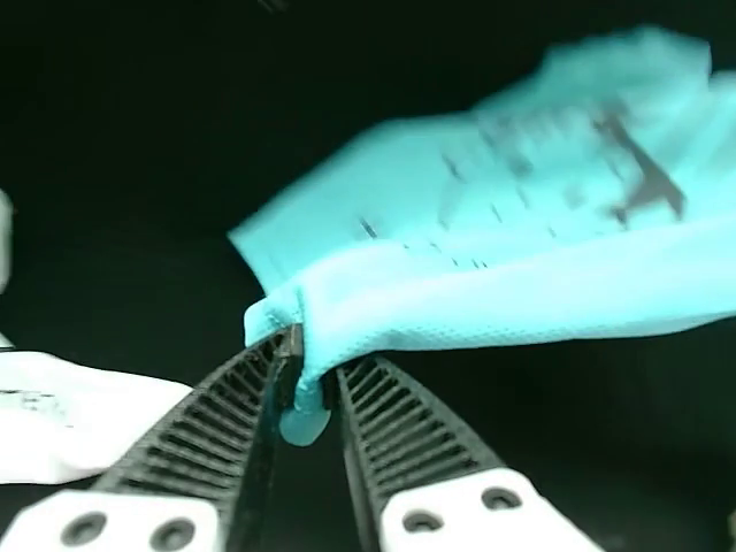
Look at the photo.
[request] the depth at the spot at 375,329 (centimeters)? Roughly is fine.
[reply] Approximately 13cm
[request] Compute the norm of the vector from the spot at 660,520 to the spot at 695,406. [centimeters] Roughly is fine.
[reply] Approximately 6cm
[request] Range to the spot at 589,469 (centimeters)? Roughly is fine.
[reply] Approximately 30cm
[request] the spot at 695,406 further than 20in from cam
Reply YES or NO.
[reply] NO
